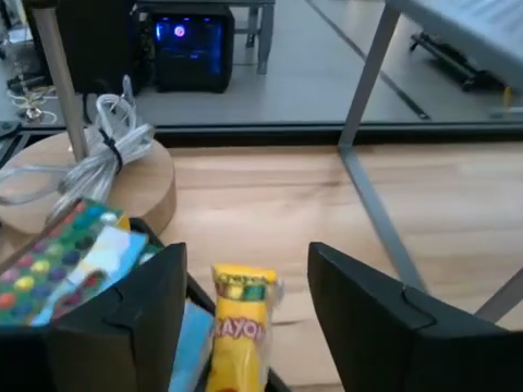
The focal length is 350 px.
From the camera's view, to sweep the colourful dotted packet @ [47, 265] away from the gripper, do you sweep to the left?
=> yes
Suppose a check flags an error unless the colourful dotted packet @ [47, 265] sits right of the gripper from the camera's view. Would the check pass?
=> no
